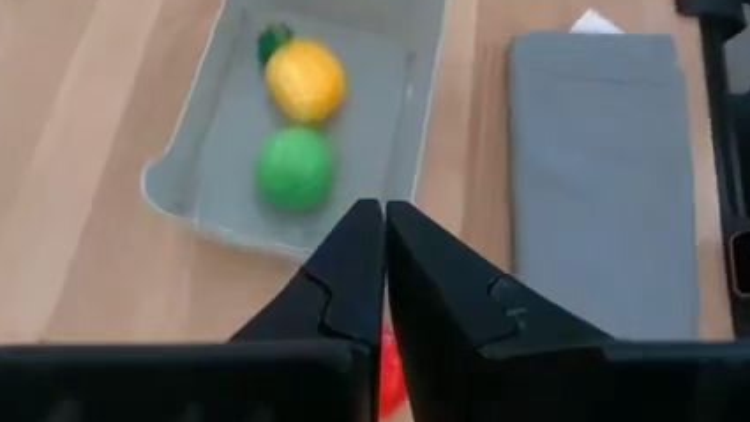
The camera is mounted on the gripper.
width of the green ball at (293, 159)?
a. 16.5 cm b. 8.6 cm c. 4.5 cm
c.
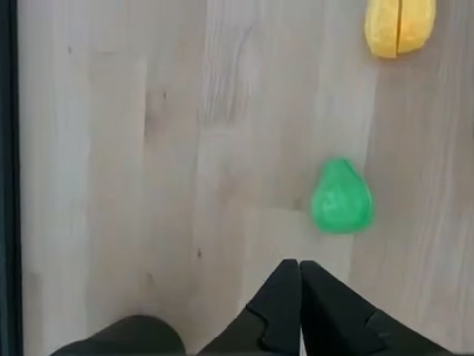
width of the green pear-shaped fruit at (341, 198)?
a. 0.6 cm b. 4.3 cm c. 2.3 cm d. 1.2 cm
b.
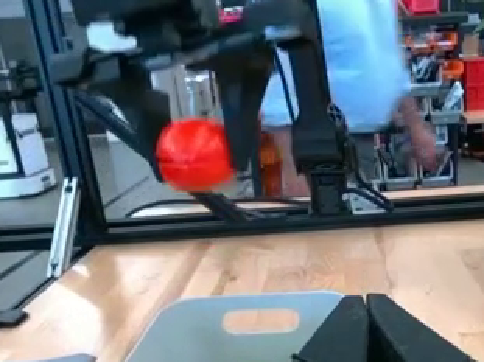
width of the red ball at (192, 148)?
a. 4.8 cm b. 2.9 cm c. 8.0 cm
a.
